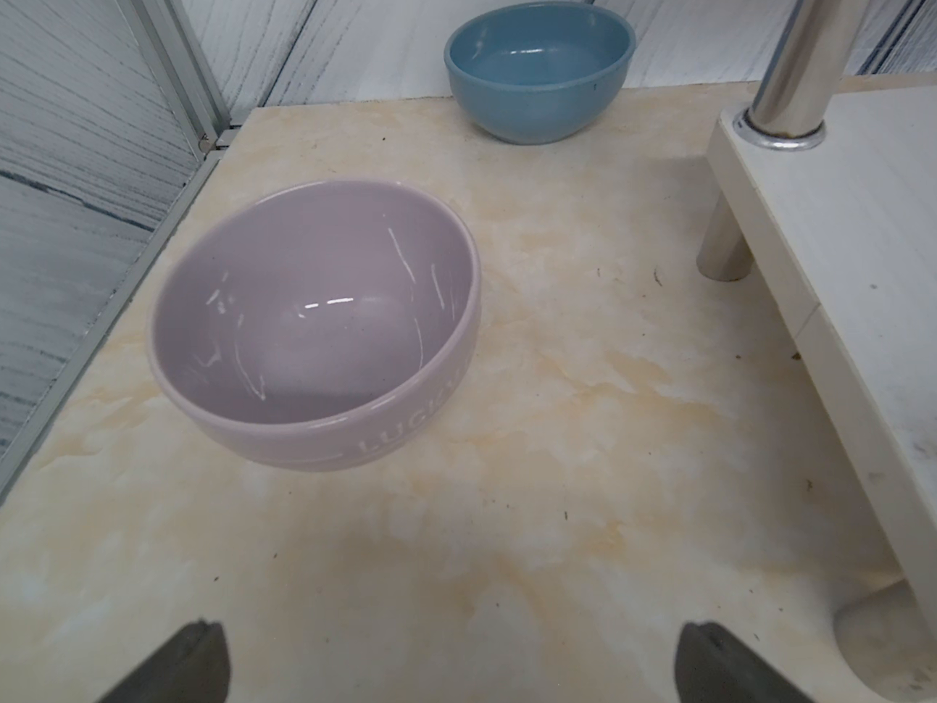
Compared with the fingertips, the lilac bowl located at (319, 306) sits off to the side by 50 mm left.
Relative to the jaws and in their own frame, the blue bowl located at (537, 61) is 73 mm right, 110 mm up and 336 mm forward.
In image space, the end effector points at the lilac bowl located at (319, 306) after moving up.
